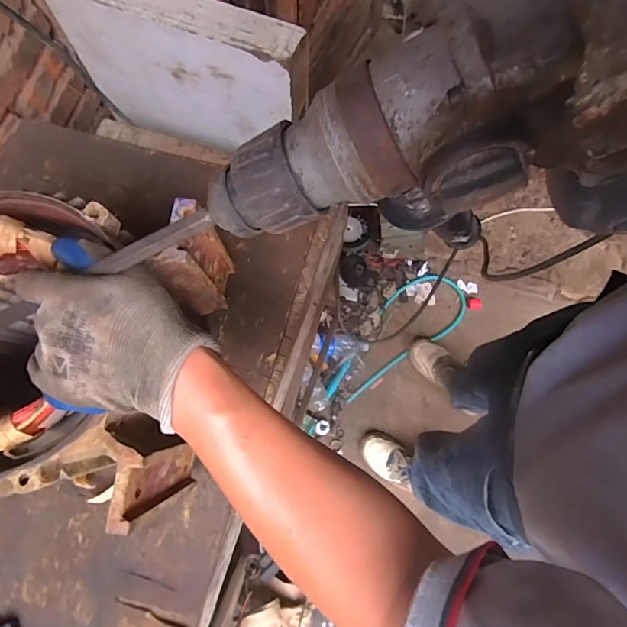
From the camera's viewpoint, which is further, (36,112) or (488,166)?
(36,112)

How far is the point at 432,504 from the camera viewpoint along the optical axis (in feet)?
2.810

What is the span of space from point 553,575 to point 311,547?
13.4 centimetres

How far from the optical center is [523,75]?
168mm

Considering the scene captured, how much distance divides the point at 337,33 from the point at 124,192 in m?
0.967

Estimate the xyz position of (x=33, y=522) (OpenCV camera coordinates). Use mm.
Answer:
(-332, 248, 526)

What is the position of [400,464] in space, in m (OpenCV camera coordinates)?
(0.244, 0.425, 1.265)

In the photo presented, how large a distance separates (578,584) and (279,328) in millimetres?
406

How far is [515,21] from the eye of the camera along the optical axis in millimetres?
167

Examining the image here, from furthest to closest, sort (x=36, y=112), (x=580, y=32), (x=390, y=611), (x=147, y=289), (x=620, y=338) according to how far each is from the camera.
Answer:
(x=36, y=112), (x=620, y=338), (x=147, y=289), (x=390, y=611), (x=580, y=32)

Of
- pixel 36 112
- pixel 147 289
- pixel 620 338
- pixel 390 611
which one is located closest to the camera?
pixel 390 611

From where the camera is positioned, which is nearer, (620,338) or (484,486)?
(620,338)

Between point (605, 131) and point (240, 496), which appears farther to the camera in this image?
point (240, 496)

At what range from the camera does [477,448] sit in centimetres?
60.1

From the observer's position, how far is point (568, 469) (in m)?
0.303

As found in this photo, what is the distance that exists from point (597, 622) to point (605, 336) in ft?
0.823

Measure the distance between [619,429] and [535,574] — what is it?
102 mm

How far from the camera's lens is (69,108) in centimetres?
88.4

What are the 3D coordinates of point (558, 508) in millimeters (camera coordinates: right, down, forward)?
(151, 120, 279)

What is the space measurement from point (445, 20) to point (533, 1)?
33 mm

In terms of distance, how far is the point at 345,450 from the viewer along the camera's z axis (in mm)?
1386

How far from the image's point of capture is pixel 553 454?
1.113 ft

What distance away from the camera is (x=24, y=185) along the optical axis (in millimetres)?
620
